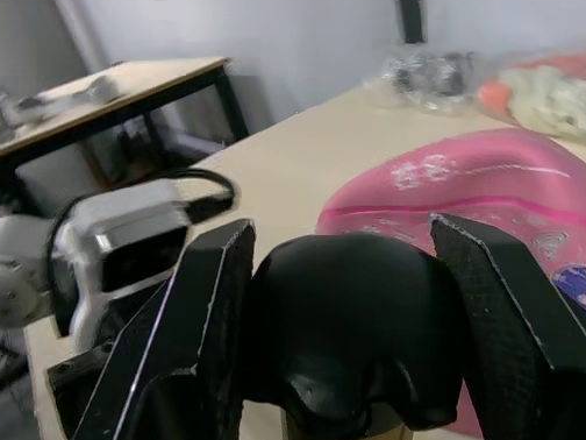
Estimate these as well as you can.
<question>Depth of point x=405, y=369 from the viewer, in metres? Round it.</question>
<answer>0.07</answer>
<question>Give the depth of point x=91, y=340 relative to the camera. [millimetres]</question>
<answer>233</answer>
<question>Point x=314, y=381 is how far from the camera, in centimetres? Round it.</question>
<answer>7</answer>
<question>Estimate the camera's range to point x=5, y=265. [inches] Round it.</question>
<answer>11</answer>
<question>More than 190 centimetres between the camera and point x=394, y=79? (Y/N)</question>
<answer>N</answer>
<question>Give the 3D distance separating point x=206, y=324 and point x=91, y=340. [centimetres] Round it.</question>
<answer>20</answer>
